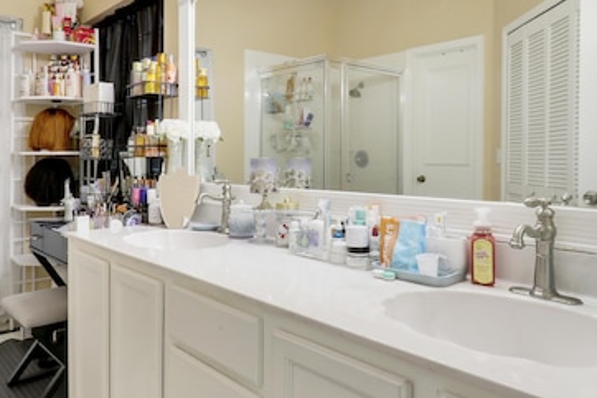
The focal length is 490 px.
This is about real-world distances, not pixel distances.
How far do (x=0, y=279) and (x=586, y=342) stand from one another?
336 centimetres

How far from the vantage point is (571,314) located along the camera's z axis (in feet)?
3.57

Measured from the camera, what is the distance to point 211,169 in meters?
2.32

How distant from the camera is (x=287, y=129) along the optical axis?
1.96 metres

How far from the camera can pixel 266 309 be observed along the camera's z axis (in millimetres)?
1136

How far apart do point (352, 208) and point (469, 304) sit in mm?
523

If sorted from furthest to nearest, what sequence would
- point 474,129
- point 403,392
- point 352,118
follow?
point 352,118 → point 474,129 → point 403,392

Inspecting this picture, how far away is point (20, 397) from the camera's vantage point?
8.05ft

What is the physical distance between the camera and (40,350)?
9.15 ft

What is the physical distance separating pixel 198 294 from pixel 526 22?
3.72ft

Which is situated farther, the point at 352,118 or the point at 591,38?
the point at 352,118

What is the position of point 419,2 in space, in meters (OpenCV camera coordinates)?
(0.37, -0.61, 1.52)

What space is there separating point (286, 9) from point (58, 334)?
80.4 inches

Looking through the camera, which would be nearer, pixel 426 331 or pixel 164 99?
pixel 426 331

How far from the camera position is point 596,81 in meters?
1.19

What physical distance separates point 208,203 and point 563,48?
1556 millimetres

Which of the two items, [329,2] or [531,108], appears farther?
[329,2]

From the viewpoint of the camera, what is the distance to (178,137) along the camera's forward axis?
7.56 feet

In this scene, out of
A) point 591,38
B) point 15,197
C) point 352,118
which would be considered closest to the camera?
point 591,38

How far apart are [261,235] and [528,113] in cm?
100

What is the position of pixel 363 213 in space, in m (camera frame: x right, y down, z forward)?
(0.20, 0.04, 1.55)

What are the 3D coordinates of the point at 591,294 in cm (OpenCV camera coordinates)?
(67, 21, 119)

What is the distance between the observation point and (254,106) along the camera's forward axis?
2080mm
